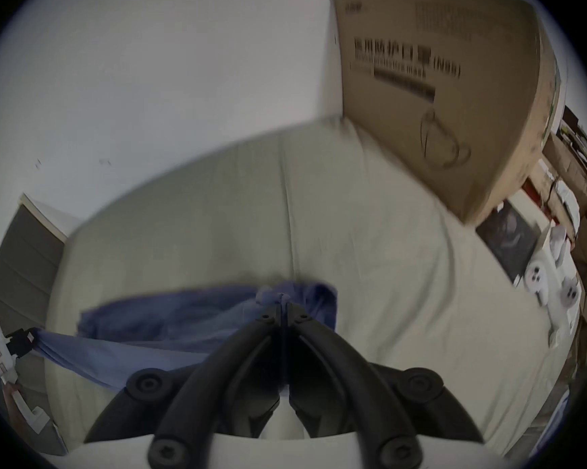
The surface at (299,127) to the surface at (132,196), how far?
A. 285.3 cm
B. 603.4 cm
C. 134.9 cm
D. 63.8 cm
D. 63.8 cm

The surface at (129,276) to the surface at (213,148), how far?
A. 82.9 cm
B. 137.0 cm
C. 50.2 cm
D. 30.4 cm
C. 50.2 cm

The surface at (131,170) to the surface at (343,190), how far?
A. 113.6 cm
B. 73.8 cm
B. 73.8 cm

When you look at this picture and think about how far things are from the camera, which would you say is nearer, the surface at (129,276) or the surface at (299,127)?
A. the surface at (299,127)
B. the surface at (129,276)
B. the surface at (129,276)

